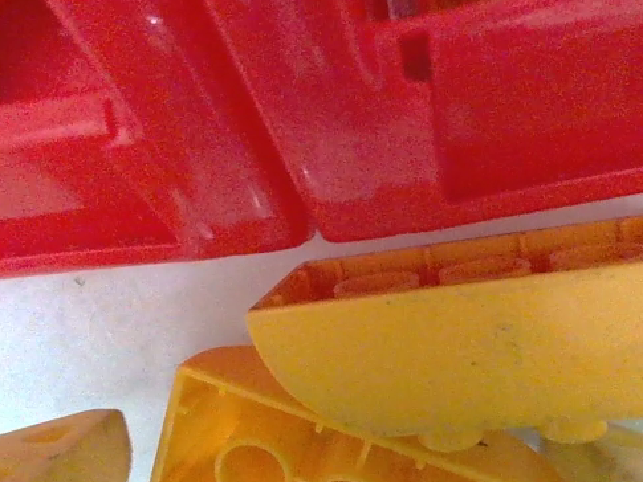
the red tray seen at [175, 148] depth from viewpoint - 5.0 cm
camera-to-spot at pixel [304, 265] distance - 9.2 cm
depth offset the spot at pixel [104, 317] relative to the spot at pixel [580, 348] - 4.8 cm
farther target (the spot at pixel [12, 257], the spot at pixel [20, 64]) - the spot at pixel [20, 64]
